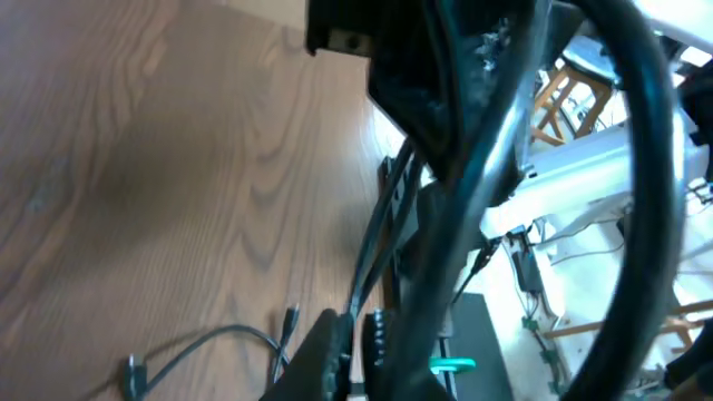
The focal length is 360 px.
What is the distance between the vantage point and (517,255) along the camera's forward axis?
1.890m

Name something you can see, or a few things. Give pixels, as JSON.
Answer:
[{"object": "thin strand", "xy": [377, 223]}]

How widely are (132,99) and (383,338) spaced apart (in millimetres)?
602

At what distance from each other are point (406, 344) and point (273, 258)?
424 mm

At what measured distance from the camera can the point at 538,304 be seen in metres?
1.750

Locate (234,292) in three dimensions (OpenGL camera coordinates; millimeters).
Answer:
(-147, -108, -424)

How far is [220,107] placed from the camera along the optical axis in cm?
58.7

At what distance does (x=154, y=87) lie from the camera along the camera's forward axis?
22.25 inches

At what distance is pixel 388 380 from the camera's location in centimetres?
6.2

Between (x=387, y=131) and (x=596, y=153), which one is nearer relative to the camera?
(x=596, y=153)

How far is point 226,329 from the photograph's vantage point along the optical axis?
397mm

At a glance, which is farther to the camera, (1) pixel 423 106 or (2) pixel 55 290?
(2) pixel 55 290

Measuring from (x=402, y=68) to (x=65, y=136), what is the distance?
20.54 inches

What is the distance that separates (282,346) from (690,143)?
43.8 cm

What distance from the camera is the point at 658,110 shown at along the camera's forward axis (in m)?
0.047

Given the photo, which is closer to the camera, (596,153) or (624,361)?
(624,361)

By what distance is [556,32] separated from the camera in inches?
5.35

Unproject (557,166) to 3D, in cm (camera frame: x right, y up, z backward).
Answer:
(20.0, 3.5, -36.2)
